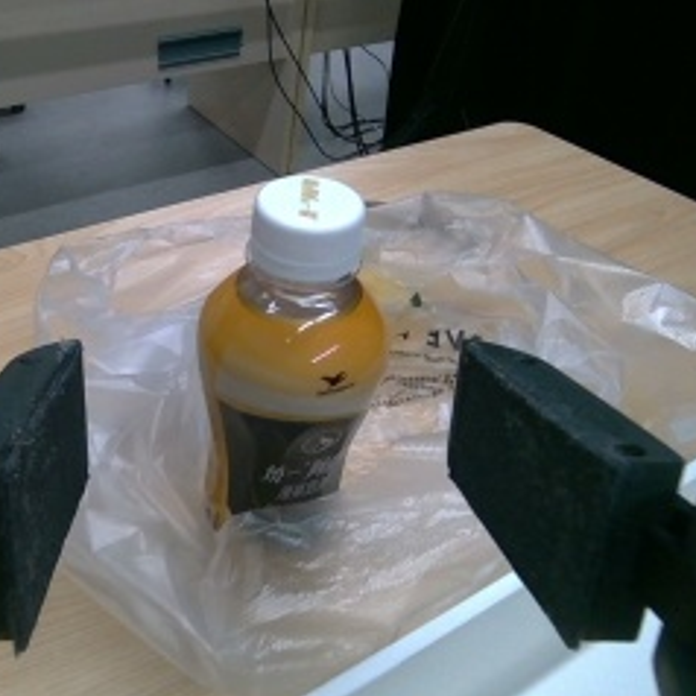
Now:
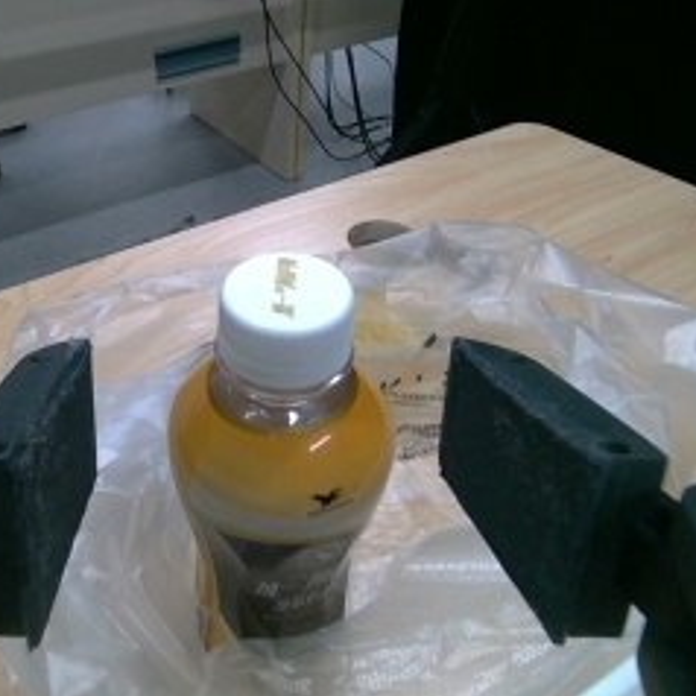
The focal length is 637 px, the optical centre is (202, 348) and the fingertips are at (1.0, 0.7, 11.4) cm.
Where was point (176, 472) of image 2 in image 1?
[203, 367]
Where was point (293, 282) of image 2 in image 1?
[317, 196]
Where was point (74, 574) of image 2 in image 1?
[102, 464]
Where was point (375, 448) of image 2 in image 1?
[375, 348]
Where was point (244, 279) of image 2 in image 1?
[275, 193]
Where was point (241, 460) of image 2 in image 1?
[264, 345]
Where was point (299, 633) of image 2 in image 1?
[302, 501]
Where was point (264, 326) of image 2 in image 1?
[293, 226]
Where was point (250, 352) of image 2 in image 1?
[278, 248]
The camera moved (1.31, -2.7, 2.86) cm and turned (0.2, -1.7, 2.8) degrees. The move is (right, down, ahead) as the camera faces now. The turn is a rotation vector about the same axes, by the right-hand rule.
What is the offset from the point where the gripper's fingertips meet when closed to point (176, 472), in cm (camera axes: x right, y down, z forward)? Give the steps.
Same point in image 1: (203, 367)
Lens distortion: small
Without the rotation = (203, 367) rotated by (-0.2, 1.7, -2.8) degrees = (223, 369)
Disparity in y = 369 − 472 = -103 px
Pixels from centre = 369 − 348 = 21 px
Depth = (focal length × move down − pixels from centre × move ahead) / disparity = (637 × (-2.7) − 21 × 2.86) / (-103) = (-1719.9 − 60.06) / (-103) = -1779.96 / (-103) = 17.3 cm
Right of the camera = (x − centre x) × depth / focal length = (176 − 202) × 17.3 / 637 = -0.7 cm
Down from the camera = (y − centre y) × depth / focal length = (472 − 348) × 17.3 / 637 = 3.4 cm
Offset = (right, down, depth) − fingertips = (-0.7, 3.4, 17.3) − (1.0, 0.7, 11.4) = (-1.7, 2.7, 5.9) cm
Between the fingers? no
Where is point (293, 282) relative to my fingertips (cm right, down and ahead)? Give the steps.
Same point in image 1: (317, 196)
Lens distortion: small
Without the rotation = (317, 196) rotated by (-0.2, 1.7, -2.8) degrees = (329, 192)
Disparity in y = 192 − 282 = -90 px
Pixels from centre = 192 − 348 = -156 px
Depth = (focal length × move down − pixels from centre × move ahead) / disparity = (637 × (-2.7) − (-156) × 2.86) / (-90) = (-1719.9 − (-446.16)) / (-90) = -1273.74 / (-90) = 14.2 cm
Right of the camera = (x − centre x) × depth / focal length = (293 − 202) × 14.2 / 637 = 2.0 cm
Down from the camera = (y − centre y) × depth / focal length = (282 − 348) × 14.2 / 637 = -1.5 cm
Offset = (right, down, depth) − fingertips = (2.0, -1.5, 14.2) − (1.0, 0.7, 11.4) = (1.0, -2.2, 2.8) cm
Between the fingers? no
